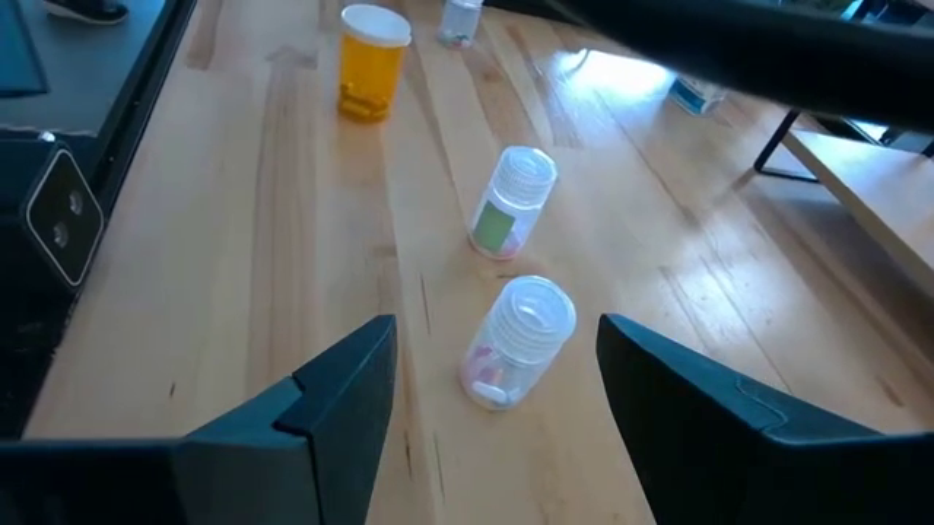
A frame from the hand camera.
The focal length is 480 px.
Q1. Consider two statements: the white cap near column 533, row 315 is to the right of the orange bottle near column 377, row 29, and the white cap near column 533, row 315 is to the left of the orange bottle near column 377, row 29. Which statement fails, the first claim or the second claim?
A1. The second claim

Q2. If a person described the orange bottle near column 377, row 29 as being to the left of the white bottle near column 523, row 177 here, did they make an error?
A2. No

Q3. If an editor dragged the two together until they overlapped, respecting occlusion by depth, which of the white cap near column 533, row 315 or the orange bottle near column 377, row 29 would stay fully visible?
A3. The white cap

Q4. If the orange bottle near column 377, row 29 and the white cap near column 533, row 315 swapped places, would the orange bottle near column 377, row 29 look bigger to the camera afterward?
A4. Yes

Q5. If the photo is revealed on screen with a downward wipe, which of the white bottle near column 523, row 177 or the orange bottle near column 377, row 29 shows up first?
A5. The orange bottle

